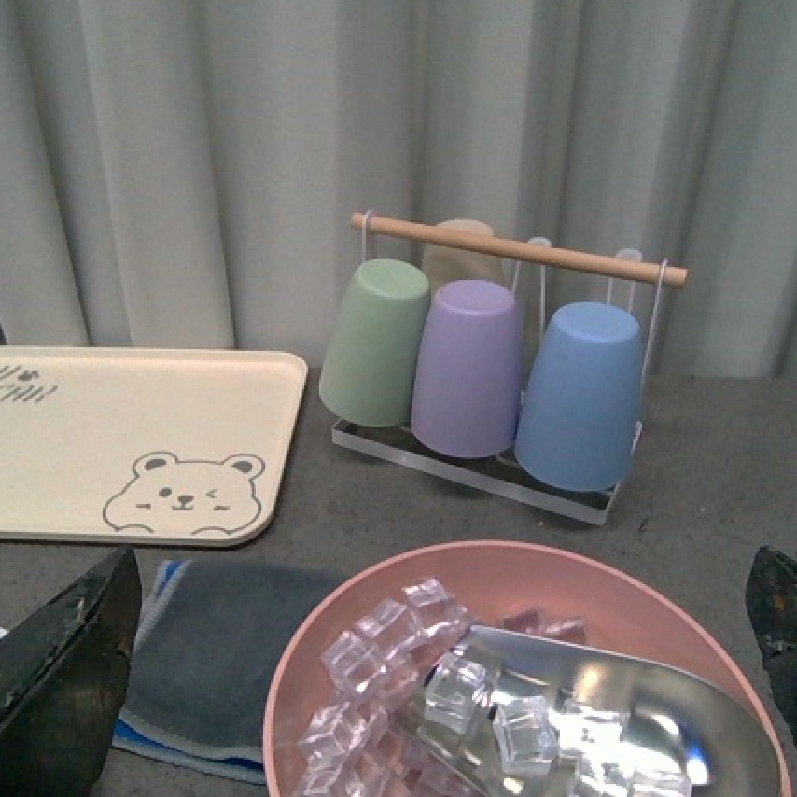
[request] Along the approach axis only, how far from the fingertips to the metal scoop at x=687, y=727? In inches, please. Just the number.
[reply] 4.5
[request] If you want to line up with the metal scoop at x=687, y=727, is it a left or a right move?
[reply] right
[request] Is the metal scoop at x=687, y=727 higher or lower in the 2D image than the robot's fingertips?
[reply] lower
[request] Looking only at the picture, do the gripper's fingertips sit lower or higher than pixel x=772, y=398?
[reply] lower
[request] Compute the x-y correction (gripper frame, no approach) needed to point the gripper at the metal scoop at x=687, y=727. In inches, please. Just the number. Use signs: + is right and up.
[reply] (4.7, -7.5)
